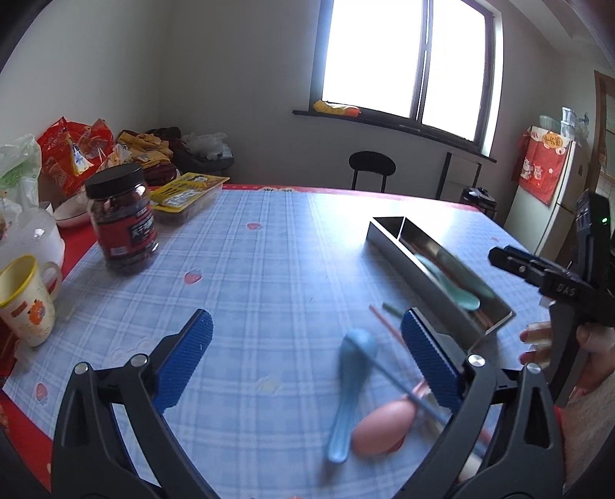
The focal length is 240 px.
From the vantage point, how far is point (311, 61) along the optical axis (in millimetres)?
984

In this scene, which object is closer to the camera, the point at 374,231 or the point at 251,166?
the point at 374,231

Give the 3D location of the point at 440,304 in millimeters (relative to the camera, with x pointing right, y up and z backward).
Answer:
(167, -73, -259)

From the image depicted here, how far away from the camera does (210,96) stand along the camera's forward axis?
1002mm

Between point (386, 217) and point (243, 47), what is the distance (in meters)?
1.20

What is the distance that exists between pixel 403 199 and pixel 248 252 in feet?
1.62

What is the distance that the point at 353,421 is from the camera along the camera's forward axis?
0.16 meters

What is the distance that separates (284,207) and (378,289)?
0.906 ft

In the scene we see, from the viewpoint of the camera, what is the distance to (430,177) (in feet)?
4.59

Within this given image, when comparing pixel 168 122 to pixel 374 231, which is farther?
pixel 168 122

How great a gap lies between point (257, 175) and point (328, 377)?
1.23 meters

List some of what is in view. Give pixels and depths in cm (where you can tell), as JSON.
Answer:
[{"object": "pink spoon", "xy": [384, 428], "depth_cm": 13.5}, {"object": "dark jar", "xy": [123, 223], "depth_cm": 23.6}, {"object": "table", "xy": [269, 269], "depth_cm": 32.2}, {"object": "yellow cup", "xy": [25, 299]}, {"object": "blue spoon", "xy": [352, 376], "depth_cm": 18.6}]

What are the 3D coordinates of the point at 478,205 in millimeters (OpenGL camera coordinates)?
(1035, 248, -1145)

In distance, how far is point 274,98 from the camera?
3.500 feet

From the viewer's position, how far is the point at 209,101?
1.01 meters

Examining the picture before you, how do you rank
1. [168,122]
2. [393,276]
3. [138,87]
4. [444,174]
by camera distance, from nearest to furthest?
[393,276] → [138,87] → [168,122] → [444,174]

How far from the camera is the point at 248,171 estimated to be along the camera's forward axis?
124.8 cm

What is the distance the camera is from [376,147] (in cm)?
126.7
